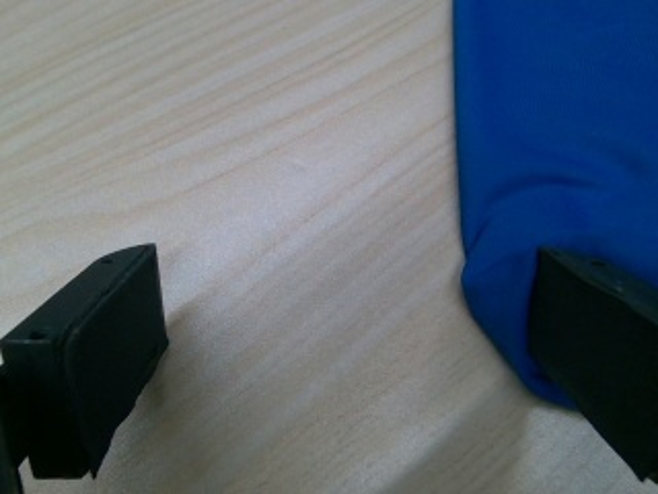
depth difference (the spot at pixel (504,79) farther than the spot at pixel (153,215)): 24 mm
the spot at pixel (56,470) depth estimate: 62 mm
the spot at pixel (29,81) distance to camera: 135 mm
